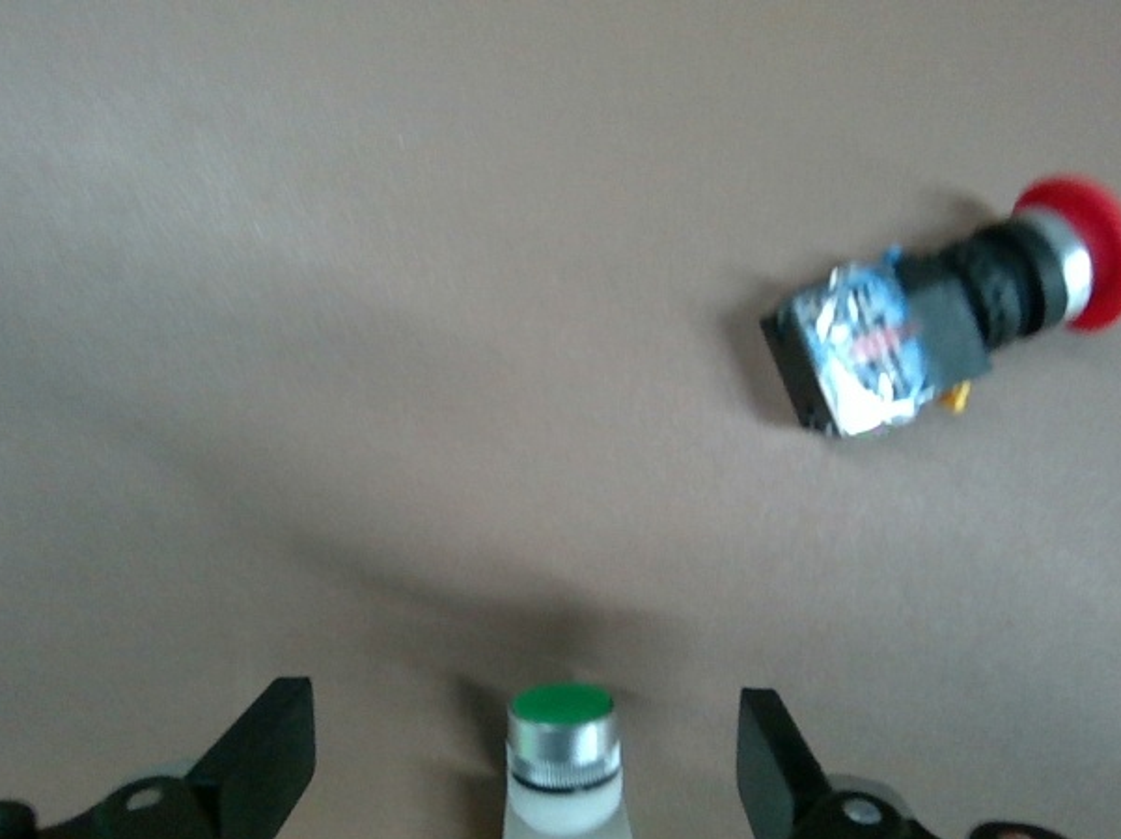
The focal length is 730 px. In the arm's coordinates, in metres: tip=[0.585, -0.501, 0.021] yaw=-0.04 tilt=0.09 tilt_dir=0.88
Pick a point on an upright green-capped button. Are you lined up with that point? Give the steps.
Upright green-capped button: pixel (562, 776)
Going straight down, the gripper lands at: (527, 728)
Gap right in the picture: about 0.007 m
Gap up in the picture: about -0.010 m
Picture right, in the arm's axes = (cos(yaw), sin(yaw)) = (cos(-0.04), sin(-0.04)) = (0.999, -0.040)
Picture up, in the arm's axes = (-sin(yaw), cos(yaw)) = (0.040, 0.999)
Move = gap right * picture right + gap up * picture up = 0.007 * (0.999, -0.040) + (-0.010) * (0.040, 0.999) = (0.007, -0.010) m
Goal = tip + move = (0.585, -0.501) + (0.007, -0.010) = (0.592, -0.511) m
Length of the move = sqrt(0.007^2 + (-0.010)^2) = 0.012 m
Lined up (within 0.02 m)? 0.012 < 0.02, so yes
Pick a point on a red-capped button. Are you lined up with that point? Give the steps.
Red-capped button: pixel (950, 342)
Going straight down, the gripper lands at: (527, 728)
Gap right in the picture: about 0.099 m
Gap up in the picture: about 0.086 m
Picture right, in the arm's axes = (cos(yaw), sin(yaw)) = (cos(-0.04), sin(-0.04)) = (0.999, -0.040)
Picture up, in the arm's axes = (-sin(yaw), cos(yaw)) = (0.040, 0.999)
Move = gap right * picture right + gap up * picture up = 0.099 * (0.999, -0.040) + 0.086 * (0.040, 0.999) = (0.102, 0.082) m
Goal = tip + move = (0.585, -0.501) + (0.102, 0.082) = (0.687, -0.419) m
Length of the move = sqrt(0.102^2 + 0.082^2) = 0.131 m
Lined up (within 0.02 m)? 0.131 >= 0.02, so no
